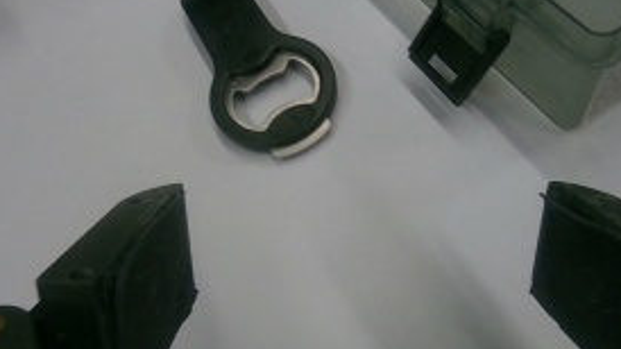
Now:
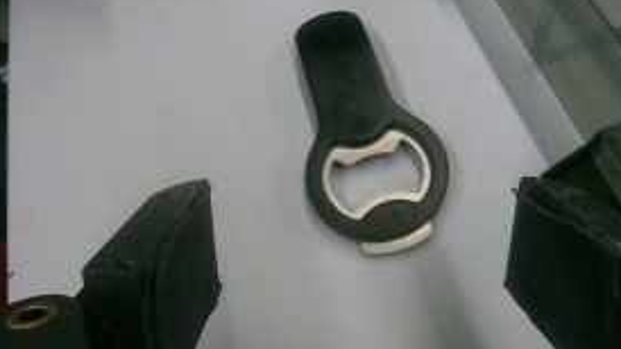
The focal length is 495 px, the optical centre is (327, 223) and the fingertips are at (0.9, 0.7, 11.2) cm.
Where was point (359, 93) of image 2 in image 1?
[244, 30]
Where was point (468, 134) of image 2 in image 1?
[348, 45]
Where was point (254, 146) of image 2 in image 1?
[164, 101]
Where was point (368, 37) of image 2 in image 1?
out of view
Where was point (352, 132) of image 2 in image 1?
[245, 63]
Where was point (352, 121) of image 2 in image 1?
[242, 54]
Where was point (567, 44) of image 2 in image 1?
out of view
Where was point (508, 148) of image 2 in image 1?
[384, 45]
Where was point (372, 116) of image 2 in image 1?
[259, 46]
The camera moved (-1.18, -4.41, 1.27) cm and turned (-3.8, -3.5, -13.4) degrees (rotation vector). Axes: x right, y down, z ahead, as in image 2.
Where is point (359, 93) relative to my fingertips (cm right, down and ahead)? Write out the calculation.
Same point in image 1: (244, 30)
Lens distortion: small
Corrected for the turn = (244, 30) rotated by (3.8, 3.5, 13.4) degrees = (324, -18)
Parallax in y = -18 − 93 = -111 px
Pixels from centre = -18 − 223 = -241 px
Depth = (focal length × move down − pixels from centre × move ahead) ÷ parallax = (495 × (-4.41) − (-241) × 1.27) ÷ (-111) = (-2182.95 − (-306.07)) ÷ (-111) = -1876.88 ÷ (-111) = 16.9 cm
Right of the camera = (x − centre x) × depth ÷ focal length = (359 − 327) × 16.9 ÷ 495 = 1.1 cm
Down from the camera = (y − centre y) × depth ÷ focal length = (93 − 223) × 16.9 ÷ 495 = -4.4 cm
Offset = (right, down, depth) − fingertips = (1.1, -4.4, 16.9) − (0.9, 0.7, 11.2) = (0.2, -5.1, 5.7) cm
Would the fingertips close on that exact spot? no
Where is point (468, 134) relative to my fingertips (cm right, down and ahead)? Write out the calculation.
Same point in image 1: (348, 45)
Lens distortion: small
Corrected for the turn = (348, 45) rotated by (3.8, 3.5, 13.4) degrees = (425, 20)
Parallax in y = 20 − 134 = -114 px
Pixels from centre = 20 − 223 = -203 px
Depth = (focal length × move down − pixels from centre × move ahead) ÷ parallax = (495 × (-4.41) − (-203) × 1.27) ÷ (-114) = (-2182.95 − (-257.81)) ÷ (-114) = -1925.14 ÷ (-114) = 16.9 cm
Right of the camera = (x − centre x) × depth ÷ focal length = (468 − 327) × 16.9 ÷ 495 = 4.8 cm
Down from the camera = (y − centre y) × depth ÷ focal length = (134 − 223) × 16.9 ÷ 495 = -3.0 cm
Offset = (right, down, depth) − fingertips = (4.8, -3.0, 16.9) − (0.9, 0.7, 11.2) = (3.9, -3.7, 5.7) cm
Would the fingertips close on that exact spot? no
